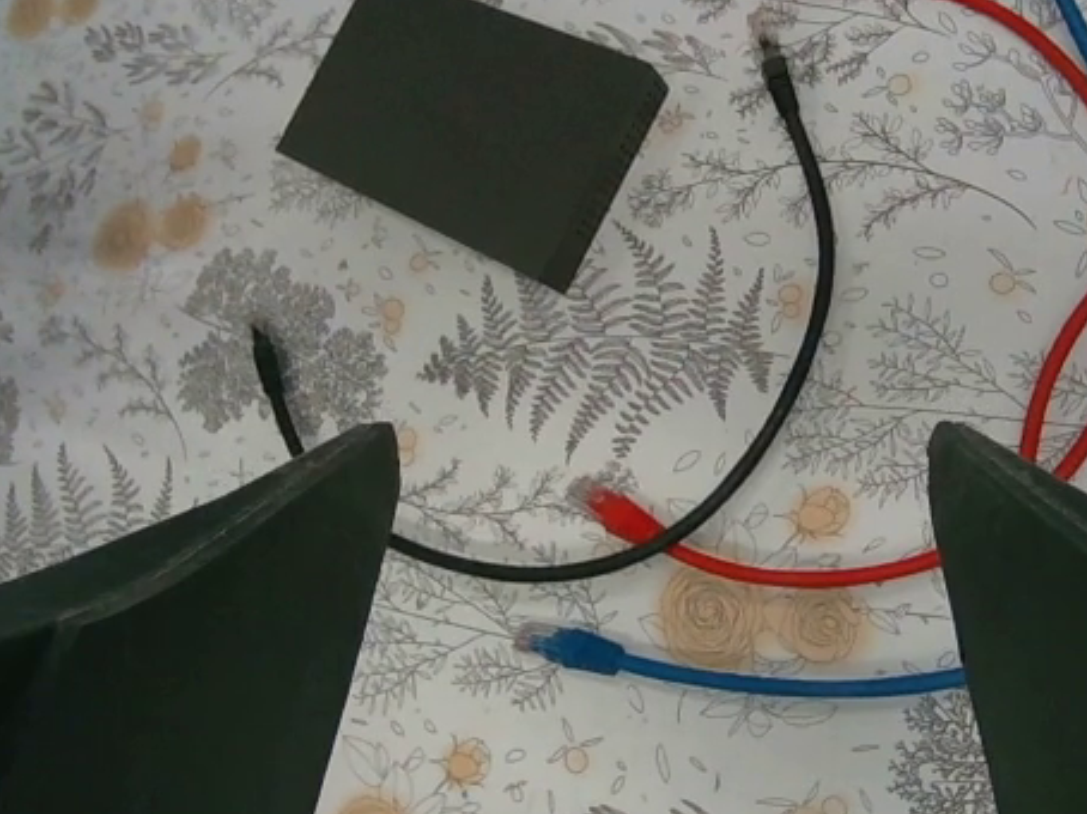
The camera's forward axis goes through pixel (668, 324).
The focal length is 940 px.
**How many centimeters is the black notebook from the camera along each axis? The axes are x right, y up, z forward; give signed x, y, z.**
(-7.6, 8.5, 40.0)

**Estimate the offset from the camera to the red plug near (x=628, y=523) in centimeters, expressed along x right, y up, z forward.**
(-1.5, -7.6, 36.0)

